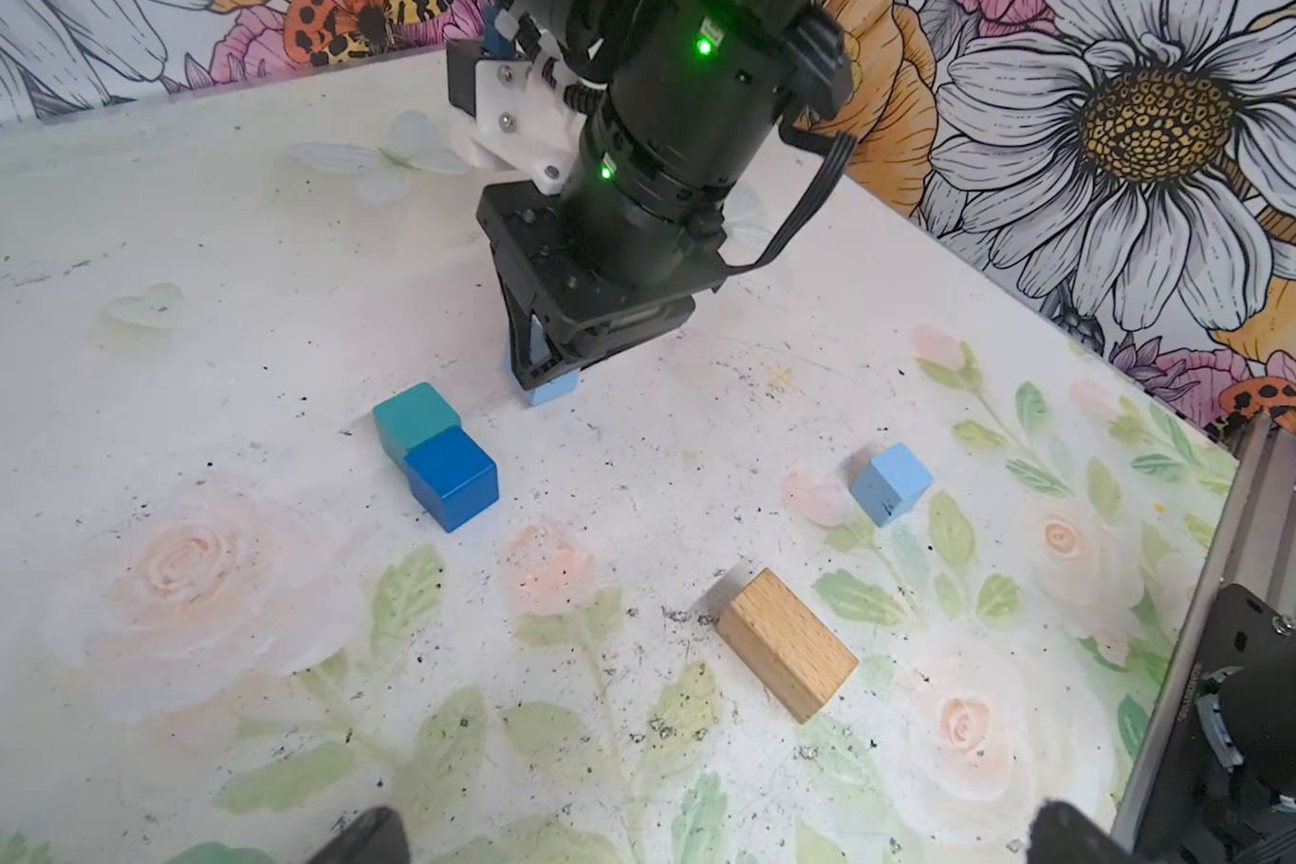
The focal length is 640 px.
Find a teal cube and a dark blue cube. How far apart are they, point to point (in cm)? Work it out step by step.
Teal cube: pixel (413, 417), depth ≈ 31.0 cm
Dark blue cube: pixel (451, 468), depth ≈ 30.1 cm
Offset across the image ≈ 3.2 cm
Depth offset = 31.0 - 30.1 = 0.9 cm
Distance = √(offset across the image² + depth offset²) = √(3.2² + 0.9²) = 3.3 cm
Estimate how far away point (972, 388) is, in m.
0.47
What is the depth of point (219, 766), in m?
0.24
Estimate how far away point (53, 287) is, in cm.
33.9
